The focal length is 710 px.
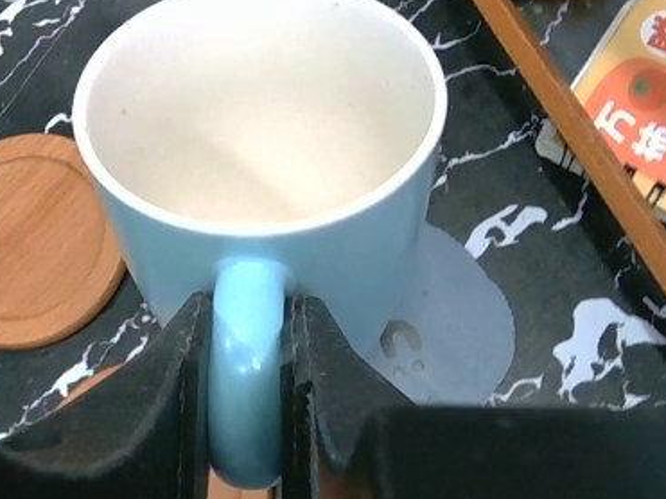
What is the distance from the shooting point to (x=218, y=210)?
7.78 inches

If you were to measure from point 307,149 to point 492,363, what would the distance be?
116mm

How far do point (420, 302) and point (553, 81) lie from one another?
93mm

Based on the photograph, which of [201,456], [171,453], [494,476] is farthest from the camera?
[201,456]

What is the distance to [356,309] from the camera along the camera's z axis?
0.159 meters

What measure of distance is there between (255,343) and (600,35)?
237 mm

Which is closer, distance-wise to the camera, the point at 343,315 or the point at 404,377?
the point at 343,315

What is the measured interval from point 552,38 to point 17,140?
0.228 m

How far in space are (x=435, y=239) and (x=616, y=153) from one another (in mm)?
74

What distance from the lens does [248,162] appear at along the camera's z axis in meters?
0.198

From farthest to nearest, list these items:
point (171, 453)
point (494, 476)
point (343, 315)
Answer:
point (343, 315)
point (171, 453)
point (494, 476)

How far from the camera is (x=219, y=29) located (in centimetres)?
17.7

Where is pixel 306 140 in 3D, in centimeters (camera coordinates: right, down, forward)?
(-0.8, -3.0, 19.6)

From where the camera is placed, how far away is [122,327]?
0.274 meters

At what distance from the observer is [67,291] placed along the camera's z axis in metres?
0.272

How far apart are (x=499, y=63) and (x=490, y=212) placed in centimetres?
6.5

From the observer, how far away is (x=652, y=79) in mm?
273

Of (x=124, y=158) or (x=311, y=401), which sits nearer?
(x=311, y=401)

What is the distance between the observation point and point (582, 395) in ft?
0.854

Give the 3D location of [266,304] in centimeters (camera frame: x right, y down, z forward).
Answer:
(-1.2, 1.0, 12.9)

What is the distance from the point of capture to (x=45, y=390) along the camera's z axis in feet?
0.884

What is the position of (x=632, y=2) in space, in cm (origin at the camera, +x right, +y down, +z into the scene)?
(12.1, -10.0, 28.9)
